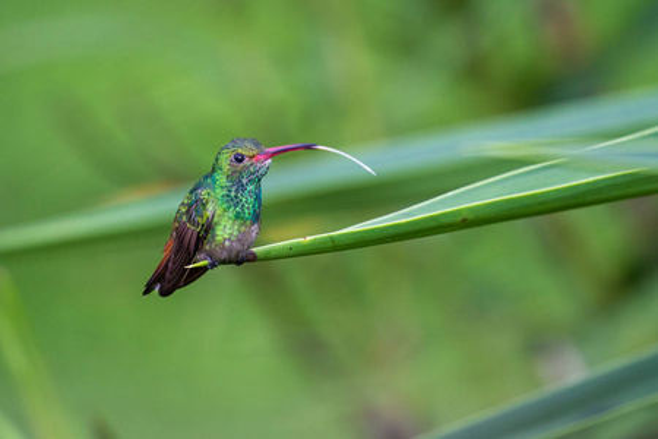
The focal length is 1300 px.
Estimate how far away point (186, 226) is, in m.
0.47
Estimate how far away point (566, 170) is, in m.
0.42
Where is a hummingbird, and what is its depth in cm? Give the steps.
Location: (220, 214)
Endpoints: (146, 293), (296, 144)
Size in pixels = √((296 − 146)² + (293 − 144)²) = 211 px
Real size ≈ 7.6 cm
Depth = focal length × real size ÷ size in pixels = 1300 × 7.6 ÷ 211 = 46.8 cm
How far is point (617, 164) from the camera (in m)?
0.41
